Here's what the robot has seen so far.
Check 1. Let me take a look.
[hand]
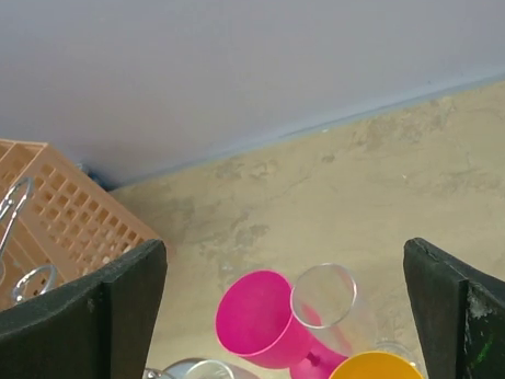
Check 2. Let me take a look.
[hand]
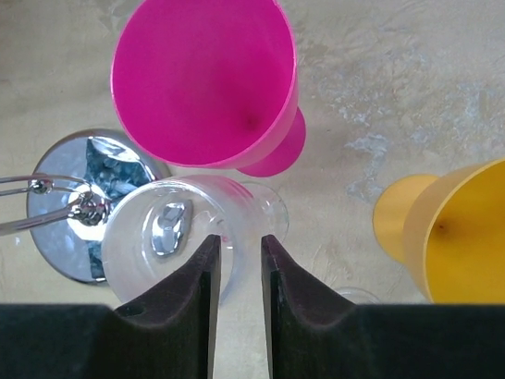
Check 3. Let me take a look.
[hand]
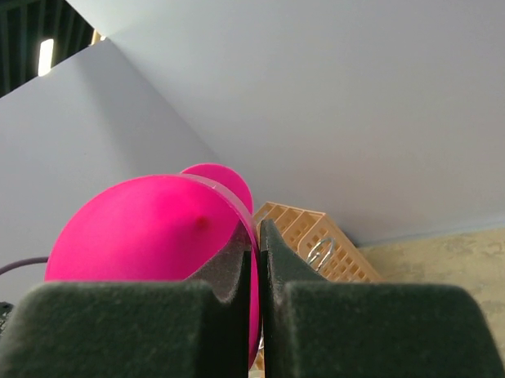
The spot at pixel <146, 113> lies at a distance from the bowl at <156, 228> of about 85.6cm.
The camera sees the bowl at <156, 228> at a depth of 16.2cm.
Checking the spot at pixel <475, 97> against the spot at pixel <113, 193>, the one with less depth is the spot at pixel <113, 193>.
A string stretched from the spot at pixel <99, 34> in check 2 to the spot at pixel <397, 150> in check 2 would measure 29.1cm.
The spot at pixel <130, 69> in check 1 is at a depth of 73.6cm.
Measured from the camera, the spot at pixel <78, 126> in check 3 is 84.1cm away.
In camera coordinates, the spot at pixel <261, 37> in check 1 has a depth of 66.2cm.
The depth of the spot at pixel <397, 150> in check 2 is 29.6cm.
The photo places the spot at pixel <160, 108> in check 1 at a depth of 79.8cm.
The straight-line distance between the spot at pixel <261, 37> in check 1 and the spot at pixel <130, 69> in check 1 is 23.1cm.
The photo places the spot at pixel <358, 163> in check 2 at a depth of 30.2cm.
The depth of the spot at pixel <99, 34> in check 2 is 34.5cm.
